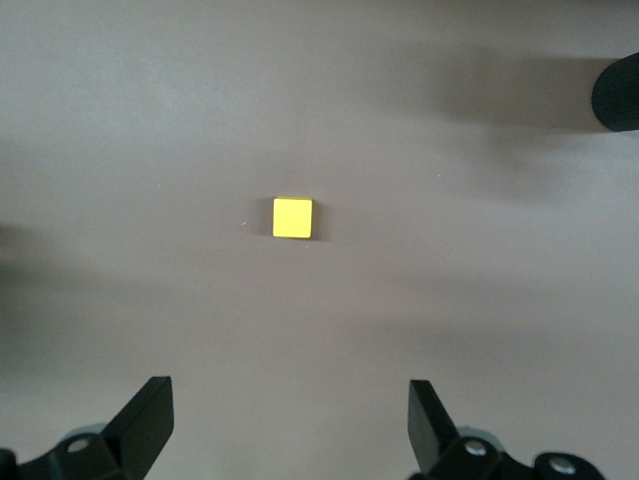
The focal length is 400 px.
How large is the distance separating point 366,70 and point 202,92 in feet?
0.737

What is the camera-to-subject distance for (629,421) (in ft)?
2.066

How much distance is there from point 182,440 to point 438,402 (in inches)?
25.09

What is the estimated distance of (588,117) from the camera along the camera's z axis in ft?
1.804

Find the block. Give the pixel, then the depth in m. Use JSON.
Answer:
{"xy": [294, 218], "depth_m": 0.527}

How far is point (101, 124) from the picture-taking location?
1.825 ft

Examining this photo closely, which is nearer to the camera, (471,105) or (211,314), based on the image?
(471,105)

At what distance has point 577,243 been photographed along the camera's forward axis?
22.85 inches

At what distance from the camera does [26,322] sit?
609 millimetres

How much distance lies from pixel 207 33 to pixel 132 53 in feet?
0.345

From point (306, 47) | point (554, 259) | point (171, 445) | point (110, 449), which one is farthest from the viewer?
point (171, 445)

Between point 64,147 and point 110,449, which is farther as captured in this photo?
point 64,147

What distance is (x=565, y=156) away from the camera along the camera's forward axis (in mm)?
559

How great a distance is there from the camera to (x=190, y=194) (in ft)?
1.878

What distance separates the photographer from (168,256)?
589 mm

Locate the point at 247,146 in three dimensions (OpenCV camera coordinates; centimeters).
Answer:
(-10.0, -13.0, 56.0)

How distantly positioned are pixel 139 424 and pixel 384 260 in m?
0.490

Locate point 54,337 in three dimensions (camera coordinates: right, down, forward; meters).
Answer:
(-0.406, 0.150, 0.613)
